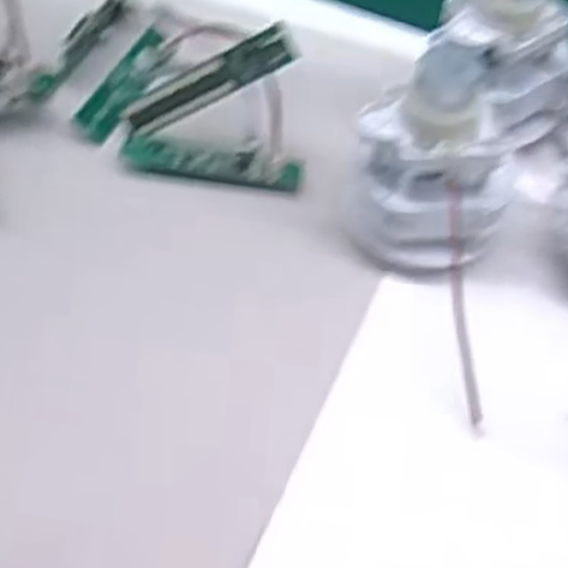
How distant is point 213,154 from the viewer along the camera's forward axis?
41.0 cm

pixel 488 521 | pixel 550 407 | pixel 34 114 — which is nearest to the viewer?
pixel 488 521

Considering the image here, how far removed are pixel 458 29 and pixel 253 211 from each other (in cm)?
12.2

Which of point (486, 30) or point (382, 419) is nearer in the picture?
point (382, 419)

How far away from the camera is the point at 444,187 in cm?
35.7

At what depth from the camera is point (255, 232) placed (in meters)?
0.401

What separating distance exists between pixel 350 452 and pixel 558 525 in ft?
0.267

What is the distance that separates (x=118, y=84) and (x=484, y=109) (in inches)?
7.24

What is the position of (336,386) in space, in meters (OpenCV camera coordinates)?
(0.021, 0.040, 0.341)

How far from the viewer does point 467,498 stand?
316mm

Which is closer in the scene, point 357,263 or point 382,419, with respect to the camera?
point 382,419

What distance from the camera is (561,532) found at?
0.308m

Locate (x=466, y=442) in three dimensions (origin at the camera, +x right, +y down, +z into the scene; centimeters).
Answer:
(7.0, 6.1, 33.0)

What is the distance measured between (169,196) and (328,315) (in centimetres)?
9.8

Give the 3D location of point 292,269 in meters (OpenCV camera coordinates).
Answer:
(0.004, -0.006, 0.387)

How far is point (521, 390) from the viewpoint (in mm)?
350

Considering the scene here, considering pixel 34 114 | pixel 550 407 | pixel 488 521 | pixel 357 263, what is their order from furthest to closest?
pixel 34 114
pixel 357 263
pixel 550 407
pixel 488 521

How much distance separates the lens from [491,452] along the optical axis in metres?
0.329

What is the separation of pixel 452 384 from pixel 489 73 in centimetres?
15.0

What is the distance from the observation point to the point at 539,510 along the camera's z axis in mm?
314

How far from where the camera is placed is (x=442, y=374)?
0.347m

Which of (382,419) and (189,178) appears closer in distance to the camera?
(382,419)
